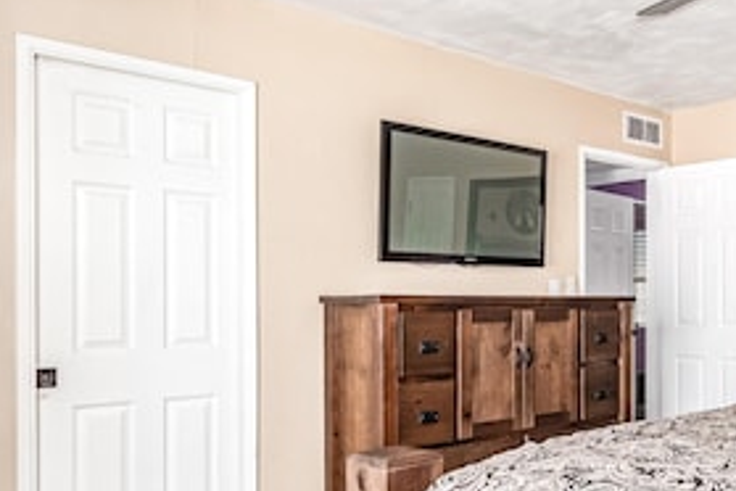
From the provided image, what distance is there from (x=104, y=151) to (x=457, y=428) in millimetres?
1688

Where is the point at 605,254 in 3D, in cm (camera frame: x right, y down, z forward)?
(179, 7, 583)

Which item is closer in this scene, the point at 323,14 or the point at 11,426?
the point at 11,426

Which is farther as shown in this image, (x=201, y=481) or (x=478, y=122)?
(x=478, y=122)

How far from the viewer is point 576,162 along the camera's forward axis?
4.48m

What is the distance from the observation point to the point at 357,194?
12.2 ft

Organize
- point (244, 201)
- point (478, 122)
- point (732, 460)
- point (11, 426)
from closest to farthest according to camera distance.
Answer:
point (732, 460), point (11, 426), point (244, 201), point (478, 122)

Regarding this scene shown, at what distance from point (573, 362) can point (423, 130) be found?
1.31 metres

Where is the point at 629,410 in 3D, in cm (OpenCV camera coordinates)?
(133, 85, 389)

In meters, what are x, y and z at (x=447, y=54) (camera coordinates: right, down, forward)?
(0.41, -0.94, 4.03)

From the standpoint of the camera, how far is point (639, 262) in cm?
619

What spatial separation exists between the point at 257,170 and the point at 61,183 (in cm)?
70

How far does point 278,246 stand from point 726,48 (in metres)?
2.31

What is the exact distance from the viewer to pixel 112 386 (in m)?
3.18

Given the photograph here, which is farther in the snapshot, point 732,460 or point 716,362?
point 716,362

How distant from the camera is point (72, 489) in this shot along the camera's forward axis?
10.1 ft

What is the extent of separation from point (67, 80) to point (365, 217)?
49.2 inches

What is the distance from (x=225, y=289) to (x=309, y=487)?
907 mm

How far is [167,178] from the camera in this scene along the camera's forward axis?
334 centimetres

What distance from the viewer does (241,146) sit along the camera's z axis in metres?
3.49

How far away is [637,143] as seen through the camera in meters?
4.78

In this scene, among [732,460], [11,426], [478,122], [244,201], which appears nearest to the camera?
[732,460]

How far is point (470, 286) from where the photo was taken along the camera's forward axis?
4038mm
